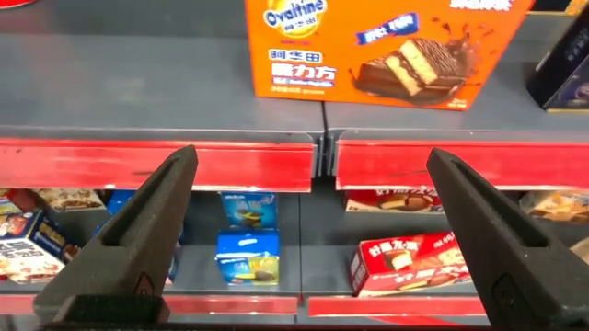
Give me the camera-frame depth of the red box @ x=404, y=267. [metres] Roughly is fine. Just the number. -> 0.52
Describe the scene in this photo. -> The photo shows grey store shelves with red front edges, holding packaged snacks. A large orange box sits on the upper shelf, and smaller blue, red and other packages are on the shelf below. Two dark gripper fingers reach in from the left and right.
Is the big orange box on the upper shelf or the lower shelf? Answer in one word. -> Upper
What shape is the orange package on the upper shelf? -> It is a rectangular box.
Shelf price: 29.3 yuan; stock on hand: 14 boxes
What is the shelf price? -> 29.3 yuan
